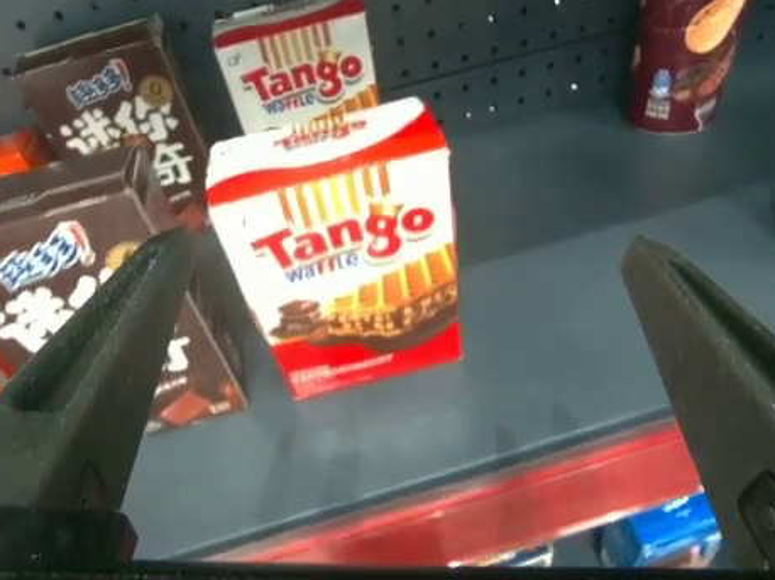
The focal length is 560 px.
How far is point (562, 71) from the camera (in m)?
0.458
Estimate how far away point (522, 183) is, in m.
0.416
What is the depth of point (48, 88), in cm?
32.8
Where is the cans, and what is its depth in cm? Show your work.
Pixel: (686, 48)
Edges: (638, 43), (734, 56)
Apparent span = sqrt((734 - 638)**2 + (56 - 43)**2) = 97 px
Actual span ~ 6.7 cm
Distance from the camera = focal length * actual span / apparent span = 560 * 6.7 / 97 = 38.7 cm
